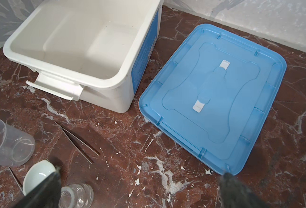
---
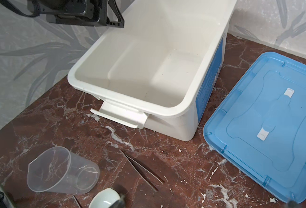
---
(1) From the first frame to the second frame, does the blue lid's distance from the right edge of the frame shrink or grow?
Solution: shrink
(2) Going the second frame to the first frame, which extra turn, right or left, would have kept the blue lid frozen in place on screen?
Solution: left
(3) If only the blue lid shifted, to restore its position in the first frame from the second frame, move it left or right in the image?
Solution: left
